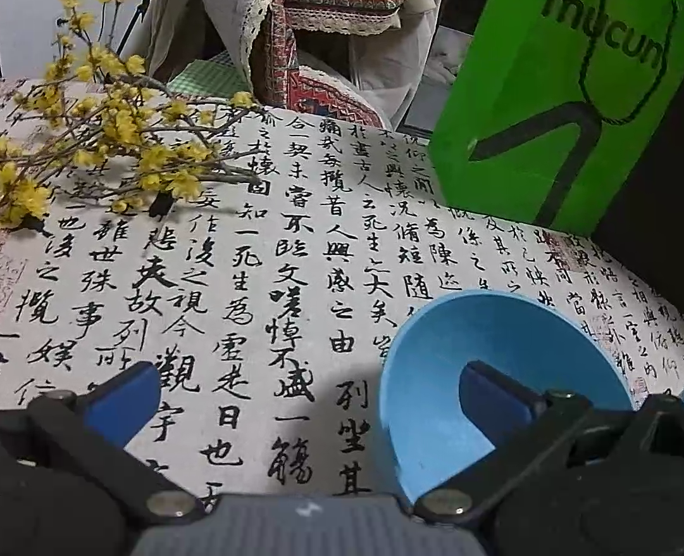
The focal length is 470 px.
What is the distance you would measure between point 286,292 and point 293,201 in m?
0.094

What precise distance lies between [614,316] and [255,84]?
62.1cm

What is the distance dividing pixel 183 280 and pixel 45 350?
0.336 feet

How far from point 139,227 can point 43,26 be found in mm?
1305

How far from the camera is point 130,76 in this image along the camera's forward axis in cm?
29.8

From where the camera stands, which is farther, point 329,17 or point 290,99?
point 329,17

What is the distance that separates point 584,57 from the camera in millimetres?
311

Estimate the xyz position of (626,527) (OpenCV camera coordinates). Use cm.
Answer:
(4.0, 3.5, 5.1)

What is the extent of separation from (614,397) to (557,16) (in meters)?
0.268

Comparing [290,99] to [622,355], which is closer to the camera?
[622,355]

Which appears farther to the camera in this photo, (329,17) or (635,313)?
(329,17)

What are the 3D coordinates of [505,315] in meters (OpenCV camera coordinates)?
(0.093, 0.022, 0.259)

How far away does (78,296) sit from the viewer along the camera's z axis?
10.48 inches

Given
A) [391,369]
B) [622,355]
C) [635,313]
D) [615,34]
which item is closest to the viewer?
[391,369]

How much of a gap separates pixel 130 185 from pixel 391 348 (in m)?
0.223

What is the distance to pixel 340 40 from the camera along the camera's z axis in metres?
0.969

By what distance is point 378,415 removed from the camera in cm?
18.7

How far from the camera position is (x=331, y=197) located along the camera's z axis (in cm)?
39.2

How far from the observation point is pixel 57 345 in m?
0.241

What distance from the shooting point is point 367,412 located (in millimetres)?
270

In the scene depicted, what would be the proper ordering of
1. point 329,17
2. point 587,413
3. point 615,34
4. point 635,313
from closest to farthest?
point 587,413 < point 615,34 < point 635,313 < point 329,17

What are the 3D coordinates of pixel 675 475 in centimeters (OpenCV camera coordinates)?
(5.6, 3.4, 5.9)

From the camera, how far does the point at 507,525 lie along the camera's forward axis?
56mm
